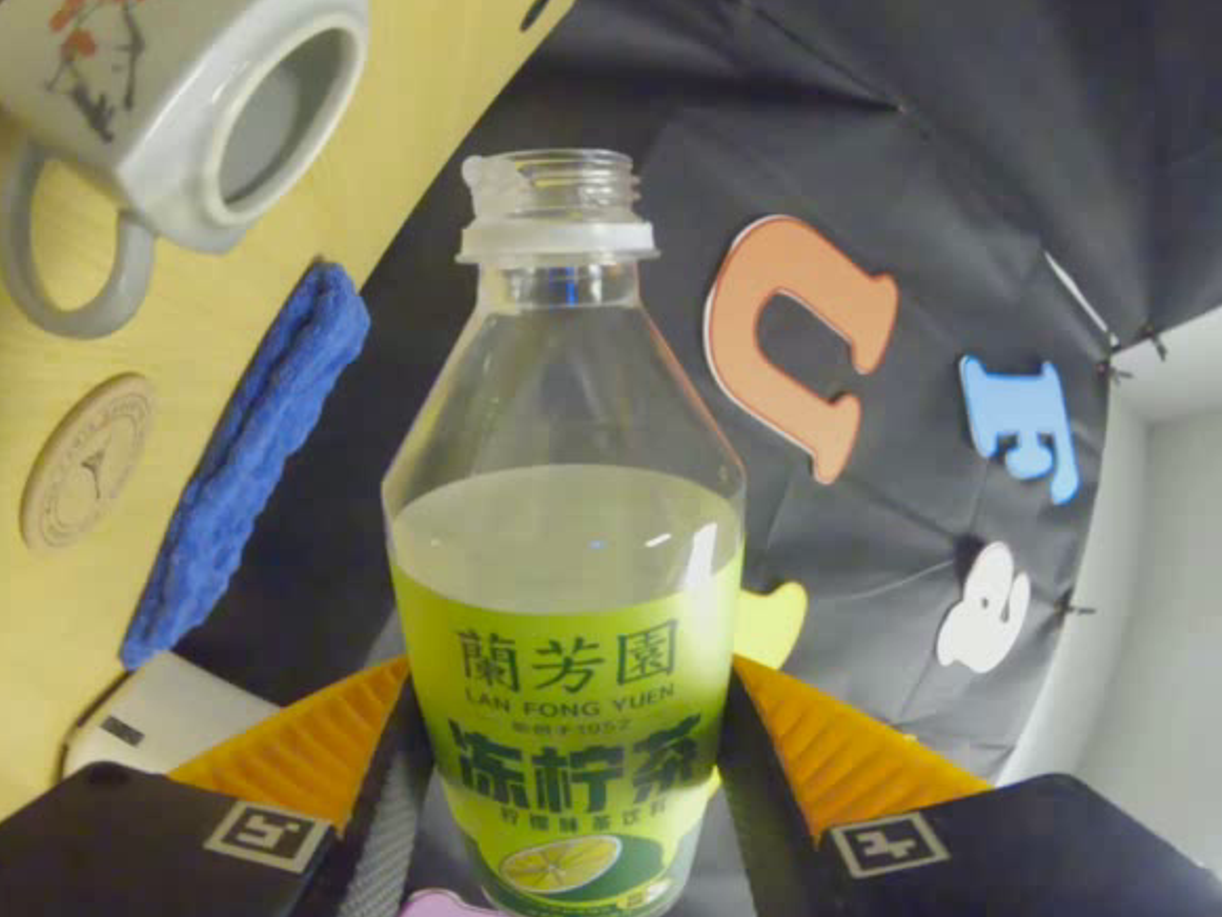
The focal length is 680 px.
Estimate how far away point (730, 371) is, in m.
0.814
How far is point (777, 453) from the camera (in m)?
0.818
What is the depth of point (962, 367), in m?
1.020
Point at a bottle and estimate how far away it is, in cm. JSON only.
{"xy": [568, 470], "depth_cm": 9.9}
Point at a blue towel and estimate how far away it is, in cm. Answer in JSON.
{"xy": [316, 333], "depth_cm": 45.8}
